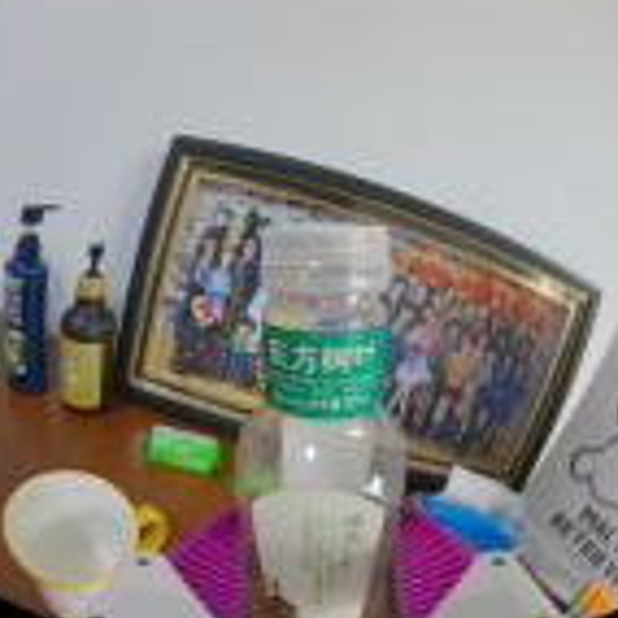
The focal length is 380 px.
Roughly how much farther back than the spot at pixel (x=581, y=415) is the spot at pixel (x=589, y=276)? Roughly 13.7 centimetres farther from the camera.
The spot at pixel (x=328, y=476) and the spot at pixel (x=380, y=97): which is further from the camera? My answer is the spot at pixel (x=380, y=97).
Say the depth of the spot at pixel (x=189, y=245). About 44.6 centimetres from the camera.
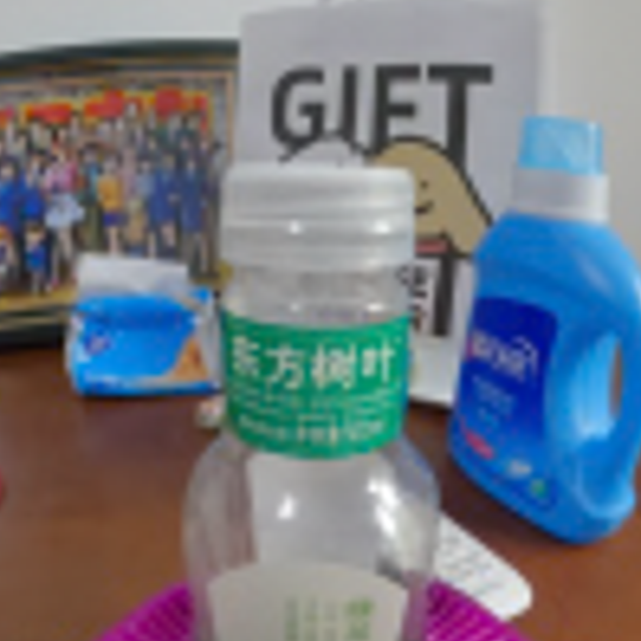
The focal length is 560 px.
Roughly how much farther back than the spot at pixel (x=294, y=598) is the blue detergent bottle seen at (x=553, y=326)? Roughly 19.4 centimetres farther from the camera.
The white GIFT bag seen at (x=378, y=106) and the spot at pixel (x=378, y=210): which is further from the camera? My answer is the white GIFT bag seen at (x=378, y=106).
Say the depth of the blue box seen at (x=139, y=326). About 47.6 centimetres from the camera.
